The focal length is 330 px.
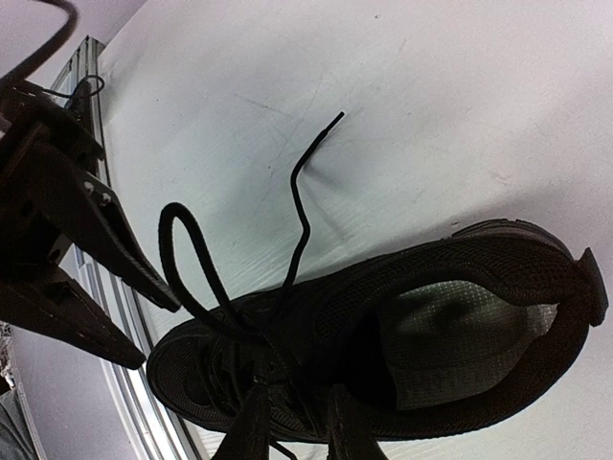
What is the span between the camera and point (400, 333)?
0.413 ft

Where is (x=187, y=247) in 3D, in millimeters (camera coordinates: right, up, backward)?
(-99, -15, -279)

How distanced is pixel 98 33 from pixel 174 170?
37.4cm

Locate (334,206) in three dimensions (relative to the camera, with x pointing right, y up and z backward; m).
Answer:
(0.024, 0.016, -0.222)

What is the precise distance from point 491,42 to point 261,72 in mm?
189

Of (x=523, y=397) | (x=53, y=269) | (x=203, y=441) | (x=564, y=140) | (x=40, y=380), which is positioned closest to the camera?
(x=523, y=397)

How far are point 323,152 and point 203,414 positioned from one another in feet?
0.63

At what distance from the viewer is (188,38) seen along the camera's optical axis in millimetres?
322

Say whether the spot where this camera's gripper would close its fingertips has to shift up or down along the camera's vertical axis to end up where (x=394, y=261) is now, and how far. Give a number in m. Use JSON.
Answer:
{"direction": "up", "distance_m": 0.040}

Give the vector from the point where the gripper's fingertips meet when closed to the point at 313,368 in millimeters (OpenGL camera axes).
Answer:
(3, 1, -20)

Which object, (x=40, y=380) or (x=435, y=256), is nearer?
(x=435, y=256)

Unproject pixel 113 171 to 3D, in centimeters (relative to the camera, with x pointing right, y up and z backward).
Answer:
(-22.5, 7.2, -35.2)

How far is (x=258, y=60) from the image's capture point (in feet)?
0.88

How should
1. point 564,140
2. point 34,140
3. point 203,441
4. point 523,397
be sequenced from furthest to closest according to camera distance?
point 203,441 > point 564,140 > point 34,140 > point 523,397

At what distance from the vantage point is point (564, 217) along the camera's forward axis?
0.15 m

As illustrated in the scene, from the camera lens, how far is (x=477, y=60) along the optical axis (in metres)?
0.18

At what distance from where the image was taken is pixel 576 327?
66mm

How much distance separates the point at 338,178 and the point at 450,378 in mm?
147

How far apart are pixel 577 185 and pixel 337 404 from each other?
0.19 metres

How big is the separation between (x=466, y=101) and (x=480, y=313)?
0.14 metres

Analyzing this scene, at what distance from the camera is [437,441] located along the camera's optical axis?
0.561 feet

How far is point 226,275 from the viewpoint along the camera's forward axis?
256 millimetres

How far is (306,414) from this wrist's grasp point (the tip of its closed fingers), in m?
0.03

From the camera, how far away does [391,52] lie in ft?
0.70

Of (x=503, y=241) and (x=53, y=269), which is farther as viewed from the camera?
(x=53, y=269)

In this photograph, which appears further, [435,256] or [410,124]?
[410,124]

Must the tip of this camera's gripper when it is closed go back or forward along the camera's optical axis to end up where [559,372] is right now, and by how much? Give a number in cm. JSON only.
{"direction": "back", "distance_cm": 2.3}
